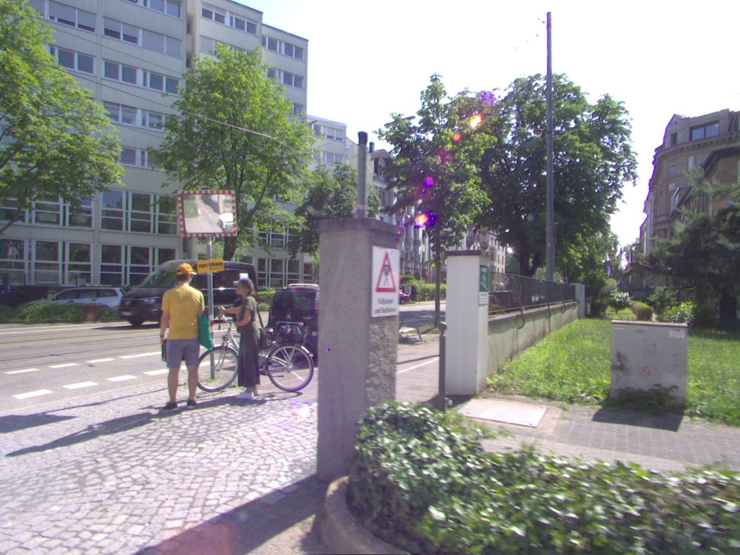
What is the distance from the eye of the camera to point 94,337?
1287 centimetres

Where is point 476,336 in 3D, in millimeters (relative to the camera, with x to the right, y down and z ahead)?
(1411, 747, 6022)

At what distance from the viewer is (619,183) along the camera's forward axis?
32231 mm

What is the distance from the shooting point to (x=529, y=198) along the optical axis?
2929cm

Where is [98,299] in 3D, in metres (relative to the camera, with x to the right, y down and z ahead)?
(-12.59, 1.00, 20.77)

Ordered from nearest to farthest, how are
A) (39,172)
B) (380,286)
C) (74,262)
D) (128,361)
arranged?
(380,286), (128,361), (39,172), (74,262)

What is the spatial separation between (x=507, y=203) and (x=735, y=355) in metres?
23.6

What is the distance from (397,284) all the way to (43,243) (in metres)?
38.2

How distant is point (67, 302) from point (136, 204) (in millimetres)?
18016

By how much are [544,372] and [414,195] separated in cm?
989

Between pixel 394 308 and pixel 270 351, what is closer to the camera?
pixel 394 308

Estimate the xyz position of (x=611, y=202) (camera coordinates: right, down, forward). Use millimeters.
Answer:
(16009, -4769, 30584)

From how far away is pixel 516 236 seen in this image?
2853cm

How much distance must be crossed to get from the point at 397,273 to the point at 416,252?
6755 cm

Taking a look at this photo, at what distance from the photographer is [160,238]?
33.1 m

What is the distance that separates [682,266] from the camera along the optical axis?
54.0 feet

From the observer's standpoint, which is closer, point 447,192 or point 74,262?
point 447,192

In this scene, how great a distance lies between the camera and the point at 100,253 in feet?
101

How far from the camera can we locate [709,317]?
1723 cm

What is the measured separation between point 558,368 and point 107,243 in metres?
32.0

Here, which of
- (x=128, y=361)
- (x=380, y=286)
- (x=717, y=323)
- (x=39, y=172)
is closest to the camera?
(x=380, y=286)

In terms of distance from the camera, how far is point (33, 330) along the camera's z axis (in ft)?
48.6

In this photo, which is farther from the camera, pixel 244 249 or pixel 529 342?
pixel 244 249
